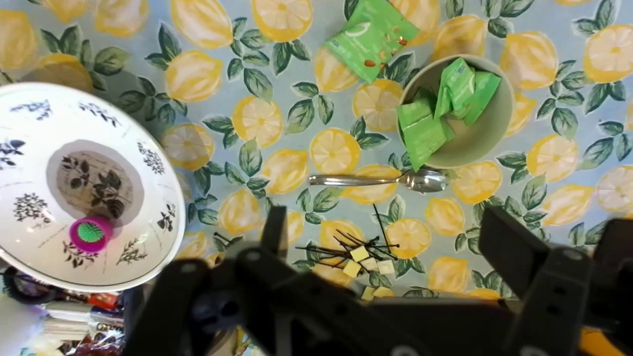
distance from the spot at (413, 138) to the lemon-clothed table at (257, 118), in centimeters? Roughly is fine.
23 centimeters
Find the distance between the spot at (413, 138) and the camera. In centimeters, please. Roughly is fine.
46 centimeters
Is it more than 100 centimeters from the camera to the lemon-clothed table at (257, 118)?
no
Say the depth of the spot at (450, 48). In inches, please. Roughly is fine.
19 inches
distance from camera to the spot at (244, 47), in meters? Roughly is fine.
0.49 meters
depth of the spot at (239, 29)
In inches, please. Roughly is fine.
19 inches
